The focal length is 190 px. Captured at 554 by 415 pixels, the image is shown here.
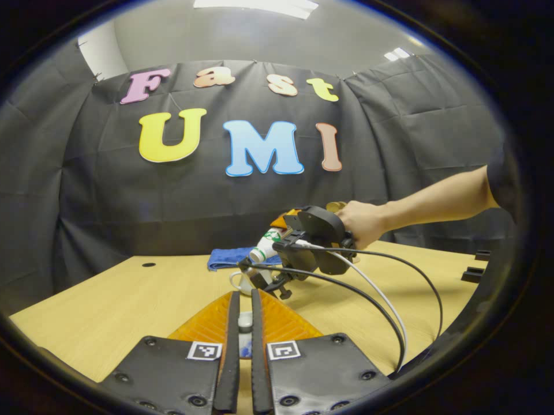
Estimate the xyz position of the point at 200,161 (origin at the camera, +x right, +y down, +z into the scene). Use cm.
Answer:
(-33.6, -23.8, 75.2)

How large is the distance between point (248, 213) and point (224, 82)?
0.91 meters

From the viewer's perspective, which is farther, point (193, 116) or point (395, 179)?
point (395, 179)

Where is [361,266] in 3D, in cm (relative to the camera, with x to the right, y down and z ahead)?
(28.4, 21.1, 52.9)

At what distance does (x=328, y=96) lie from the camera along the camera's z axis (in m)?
1.03

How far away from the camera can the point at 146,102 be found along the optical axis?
2.229 feet

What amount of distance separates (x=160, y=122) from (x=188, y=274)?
82.2cm

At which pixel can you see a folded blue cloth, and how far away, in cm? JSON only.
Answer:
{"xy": [229, 258], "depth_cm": 61.7}

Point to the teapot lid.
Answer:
(245, 321)

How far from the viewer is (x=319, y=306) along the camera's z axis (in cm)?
32.5

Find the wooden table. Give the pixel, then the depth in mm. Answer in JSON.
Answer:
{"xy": [103, 311], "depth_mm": 191}

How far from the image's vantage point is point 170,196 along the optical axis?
2.316ft

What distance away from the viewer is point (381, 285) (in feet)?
1.23

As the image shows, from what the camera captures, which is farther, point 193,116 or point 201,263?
point 193,116

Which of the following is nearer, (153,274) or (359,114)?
(153,274)

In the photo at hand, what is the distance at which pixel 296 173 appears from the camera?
34.89 inches

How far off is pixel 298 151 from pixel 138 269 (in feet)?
3.08

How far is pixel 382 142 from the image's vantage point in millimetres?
957

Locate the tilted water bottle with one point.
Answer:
(265, 245)

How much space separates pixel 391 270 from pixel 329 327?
12.83 inches

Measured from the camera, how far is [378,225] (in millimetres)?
281
